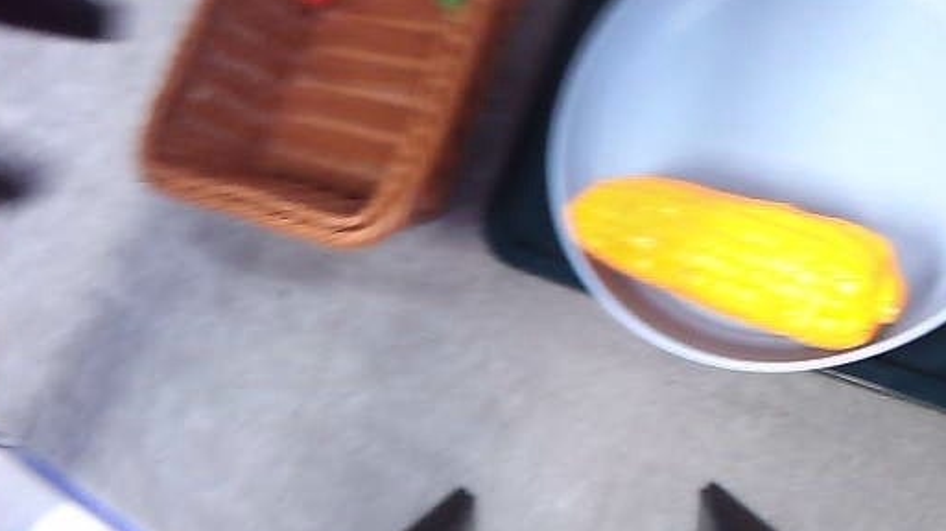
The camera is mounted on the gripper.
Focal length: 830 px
Pick false or true: in the wrist camera view, the gripper is to the right of the corn.
A) false
B) true
Answer: A
From the camera's view, to sweep the corn away from the gripper, do you sweep to the right?
A) yes
B) no
Answer: A
